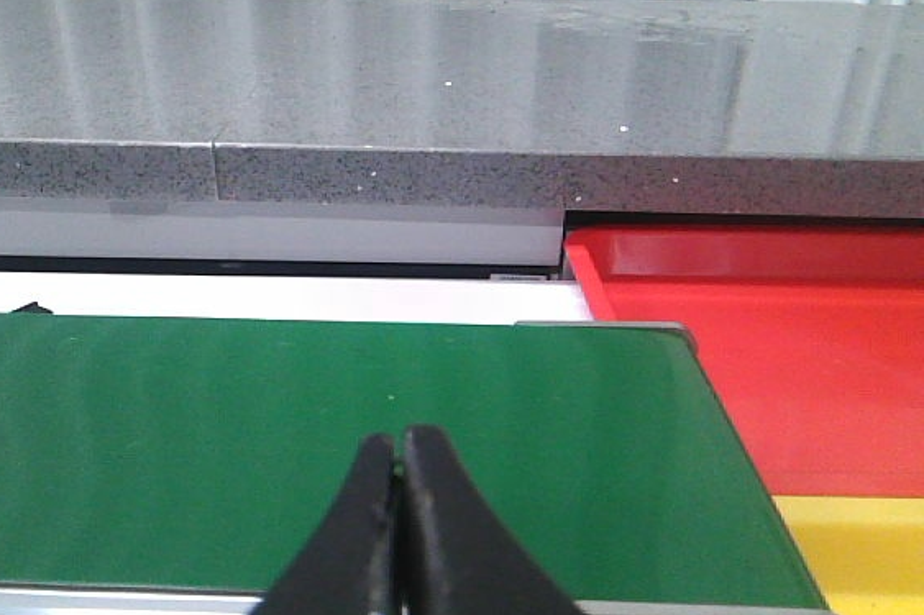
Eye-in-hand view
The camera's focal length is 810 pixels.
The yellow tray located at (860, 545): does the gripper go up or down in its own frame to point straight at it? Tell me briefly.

Shift down.

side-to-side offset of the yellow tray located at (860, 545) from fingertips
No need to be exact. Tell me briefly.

Should be 174 mm to the right.

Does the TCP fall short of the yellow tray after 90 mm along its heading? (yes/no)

yes

